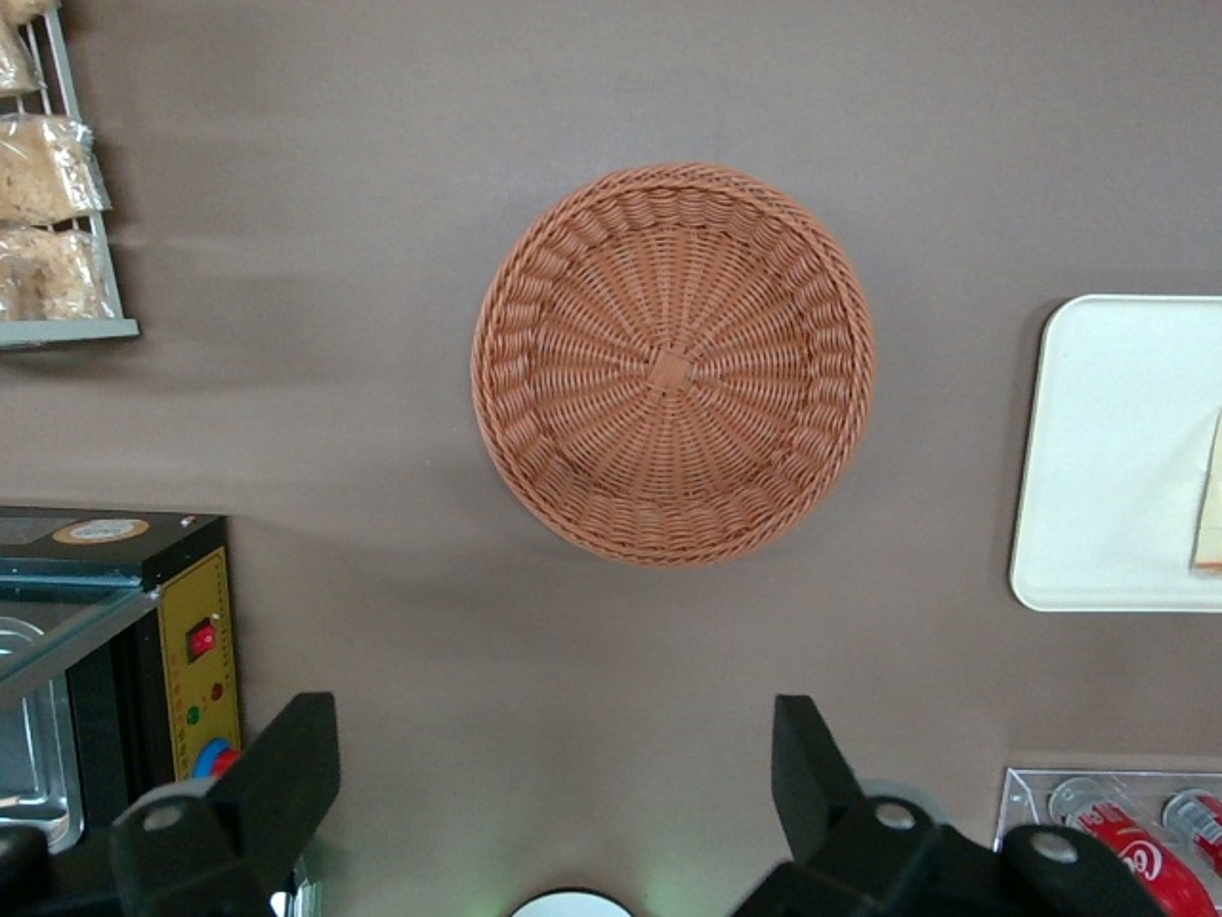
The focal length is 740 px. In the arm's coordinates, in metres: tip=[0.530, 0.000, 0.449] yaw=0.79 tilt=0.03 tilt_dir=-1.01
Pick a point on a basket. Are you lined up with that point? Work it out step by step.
Basket: pixel (673, 362)
Where the gripper would land: (601, 428)
Offset right in the picture ≈ 0.057 m
Offset up in the picture ≈ 0.052 m
Picture right, in the arm's axes = (cos(yaw), sin(yaw)) = (cos(0.79), sin(0.79)) = (0.704, 0.710)
Picture up, in the arm's axes = (-sin(yaw), cos(yaw)) = (-0.710, 0.704)
Move = offset right × picture right + offset up × picture up = 0.057 × (0.704, 0.710) + 0.052 × (-0.710, 0.704) = (0.003, 0.077) m
New position = tip + move = (0.530, 0.000) + (0.003, 0.077) = (0.533, 0.077) m
Distance to move = √(0.003² + 0.077²) = 0.077 m
Lined up (within 0.02 m)? 0.077 ≥ 0.02, so no
